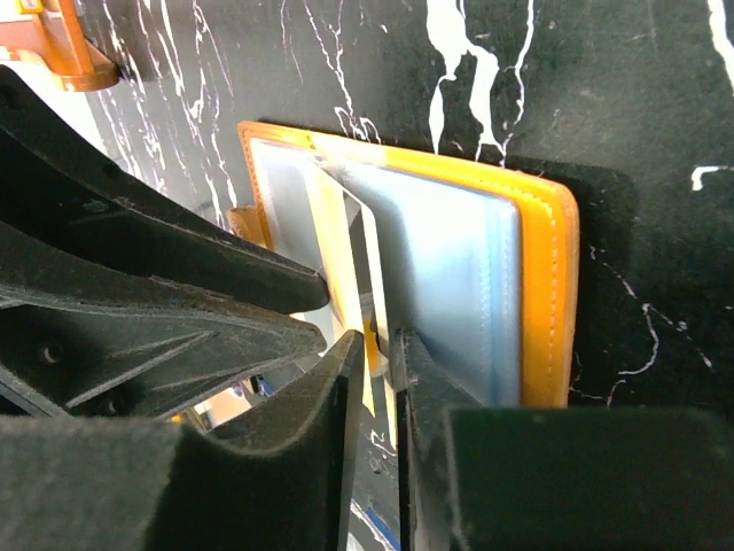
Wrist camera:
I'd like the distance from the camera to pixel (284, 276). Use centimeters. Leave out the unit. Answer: 17.3
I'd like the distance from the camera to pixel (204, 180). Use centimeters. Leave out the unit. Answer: 29.5
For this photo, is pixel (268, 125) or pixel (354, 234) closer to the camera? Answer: pixel (354, 234)
